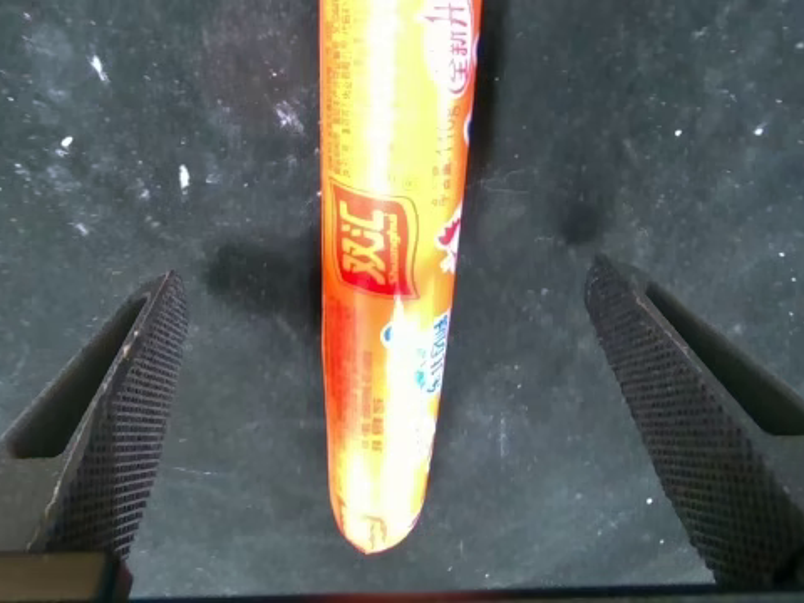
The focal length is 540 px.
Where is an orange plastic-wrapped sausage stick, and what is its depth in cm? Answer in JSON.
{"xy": [399, 42], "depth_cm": 8.8}
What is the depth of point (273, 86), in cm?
11.5
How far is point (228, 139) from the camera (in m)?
0.12
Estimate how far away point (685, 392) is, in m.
0.09
